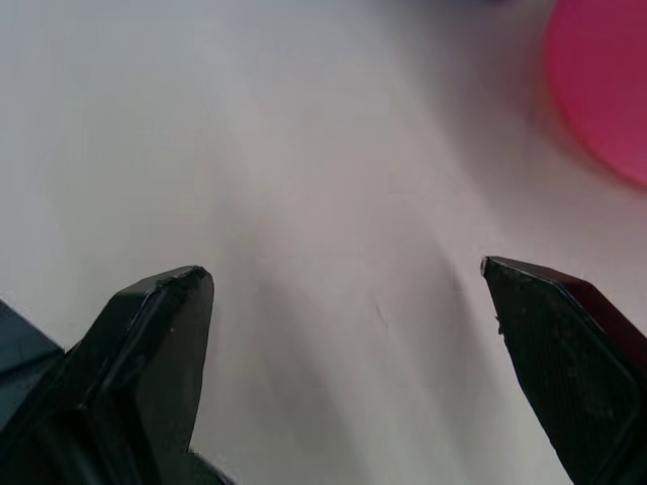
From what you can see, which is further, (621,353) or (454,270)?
(454,270)

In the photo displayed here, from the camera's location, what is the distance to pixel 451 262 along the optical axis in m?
0.128

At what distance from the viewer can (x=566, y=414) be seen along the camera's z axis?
67 mm

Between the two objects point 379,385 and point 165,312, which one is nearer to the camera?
point 165,312

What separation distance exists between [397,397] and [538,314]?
0.056 metres

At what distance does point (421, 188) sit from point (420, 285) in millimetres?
34

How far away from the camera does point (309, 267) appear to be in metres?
0.129

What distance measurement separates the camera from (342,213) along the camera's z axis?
0.440ft

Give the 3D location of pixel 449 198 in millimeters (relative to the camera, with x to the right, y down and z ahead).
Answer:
(43, -14, 136)

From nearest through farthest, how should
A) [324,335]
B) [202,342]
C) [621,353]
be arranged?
[621,353] < [202,342] < [324,335]

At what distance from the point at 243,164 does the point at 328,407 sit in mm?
85

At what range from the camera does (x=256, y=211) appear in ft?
0.441

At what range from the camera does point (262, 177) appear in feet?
0.453

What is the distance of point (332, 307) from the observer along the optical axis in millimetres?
125

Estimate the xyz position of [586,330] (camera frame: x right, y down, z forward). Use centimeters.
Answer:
(4.2, 1.5, 6.3)

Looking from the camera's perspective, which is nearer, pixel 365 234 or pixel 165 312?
pixel 165 312

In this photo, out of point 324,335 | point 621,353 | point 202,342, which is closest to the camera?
point 621,353

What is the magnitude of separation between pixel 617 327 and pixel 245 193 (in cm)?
10.9

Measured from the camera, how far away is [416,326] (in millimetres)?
122

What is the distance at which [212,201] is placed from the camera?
0.136 meters

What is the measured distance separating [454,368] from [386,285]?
0.032m

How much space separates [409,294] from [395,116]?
6.7 cm

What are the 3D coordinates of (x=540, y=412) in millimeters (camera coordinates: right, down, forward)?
(42, 33, 75)
